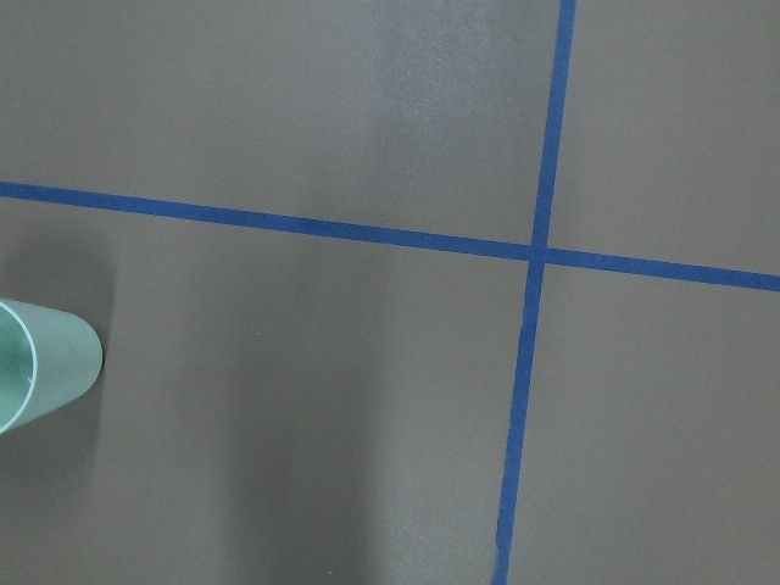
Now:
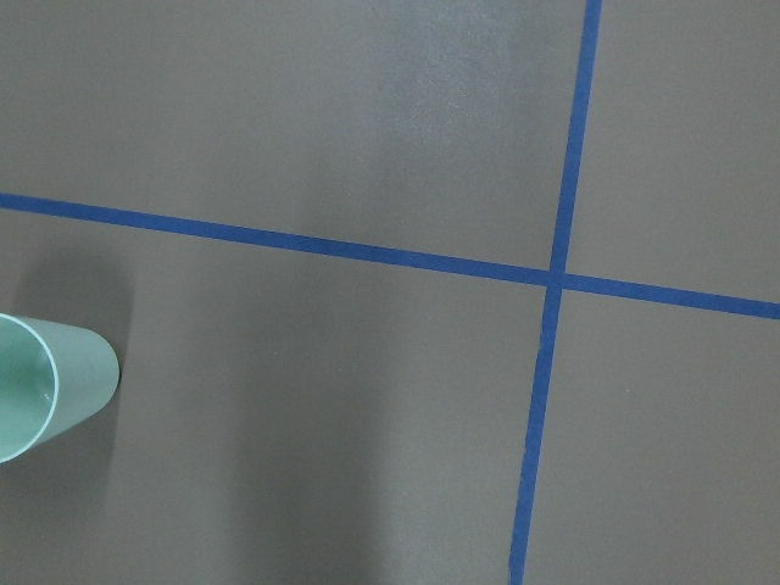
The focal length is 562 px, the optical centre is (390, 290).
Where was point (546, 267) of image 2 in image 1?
[528, 241]
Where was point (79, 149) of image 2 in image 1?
[59, 133]
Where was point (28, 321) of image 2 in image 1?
[10, 303]
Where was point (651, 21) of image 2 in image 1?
out of view
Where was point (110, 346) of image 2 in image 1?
[92, 329]
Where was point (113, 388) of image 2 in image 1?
[97, 371]
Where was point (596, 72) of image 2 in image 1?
[574, 46]
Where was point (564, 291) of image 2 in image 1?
[547, 266]
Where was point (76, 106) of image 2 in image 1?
[55, 90]
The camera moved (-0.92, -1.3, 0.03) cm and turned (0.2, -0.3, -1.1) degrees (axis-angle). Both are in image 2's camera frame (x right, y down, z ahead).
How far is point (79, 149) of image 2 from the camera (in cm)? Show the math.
Same point in image 1: (59, 133)
Lens distortion: small
With the camera's turn undone = (59, 133) rotated by (-0.2, 0.3, 1.1) degrees = (66, 129)
Disparity in y = 129 - 149 = -20 px
Pixels from centre = 129 - 290 = -161 px
Depth = (focal length * move down - pixels from centre * move ahead) / disparity = (562 * (-1.3) - (-161) * 0.03) / (-20) = (-730.6 - (-4.83)) / (-20) = -725.77 / (-20) = 36.3 cm
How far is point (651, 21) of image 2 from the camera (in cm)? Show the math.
Same point in image 1: out of view, so can't triangulate
Estimated depth: about 36.2 cm
